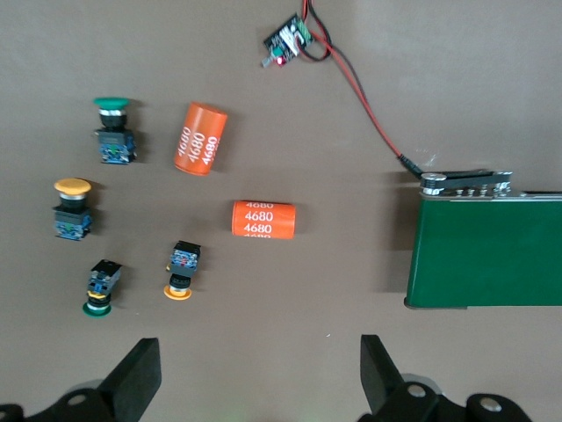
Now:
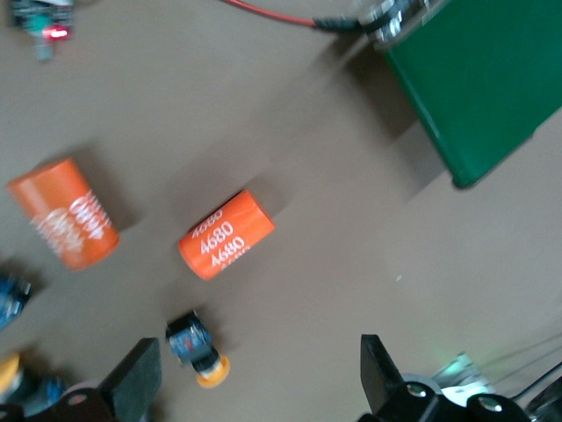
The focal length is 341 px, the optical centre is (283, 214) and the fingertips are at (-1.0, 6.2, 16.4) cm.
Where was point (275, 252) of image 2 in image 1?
[276, 254]
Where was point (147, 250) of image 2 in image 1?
[213, 191]
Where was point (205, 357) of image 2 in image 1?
[183, 278]
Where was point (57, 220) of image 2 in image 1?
[199, 138]
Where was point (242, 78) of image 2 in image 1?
[342, 150]
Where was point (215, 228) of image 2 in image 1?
[262, 211]
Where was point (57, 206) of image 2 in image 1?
[202, 132]
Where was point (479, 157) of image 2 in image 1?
[429, 296]
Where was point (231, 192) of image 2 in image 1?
[284, 200]
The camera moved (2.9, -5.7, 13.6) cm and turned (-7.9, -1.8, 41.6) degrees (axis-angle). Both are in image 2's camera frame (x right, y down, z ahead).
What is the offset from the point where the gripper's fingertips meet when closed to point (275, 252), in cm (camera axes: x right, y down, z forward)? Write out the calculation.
Match in image 1: (276, 254)
Lens distortion: small
Without the rotation = (276, 254) rotated by (7.9, 1.8, -41.6) degrees = (298, 202)
Parallax in y = 202 - 252 = -50 px
Pixels from centre = 202 - 214 = -12 px
Depth = (focal length * move down - pixels from centre * move ahead) / parallax = (341 * (-5.7) - (-12) * 13.6) / (-50) = (-1943.7 - (-163.2)) / (-50) = -1780.5 / (-50) = 35.6 cm
Right of the camera = (x - centre x) * depth / focal length = (275 - 283) * 35.6 / 341 = -0.8 cm
Down from the camera = (y - centre y) * depth / focal length = (252 - 214) * 35.6 / 341 = 4.0 cm
Offset = (right, down, depth) - fingertips = (-0.8, 4.0, 35.6) - (-1.0, 6.2, 16.4) = (0.2, -2.2, 19.2) cm
Between the fingers? no
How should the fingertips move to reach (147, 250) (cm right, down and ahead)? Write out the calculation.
Match in image 1: (213, 191)
Lens distortion: small
Without the rotation = (213, 191) rotated by (7.9, 1.8, -41.6) degrees = (209, 197)
Parallax in x = 209 - 147 = 62 px
Pixels from centre = 209 - 283 = -74 px
Depth = (focal length * move right - pixels from centre * move ahead) / parallax = (341 * 2.9 - (-74) * 13.6) / 62 = (988.9 - (-1006.4)) / 62 = 1995.3 / 62 = 32.2 cm
Right of the camera = (x - centre x) * depth / focal length = (147 - 283) * 32.2 / 341 = -12.8 cm
Down from the camera = (y - centre y) * depth / focal length = (250 - 214) * 32.2 / 341 = 3.4 cm
Offset = (right, down, depth) - fingertips = (-12.8, 3.4, 32.2) - (-1.0, 6.2, 16.4) = (-11.8, -2.8, 15.8) cm
Between the fingers? no
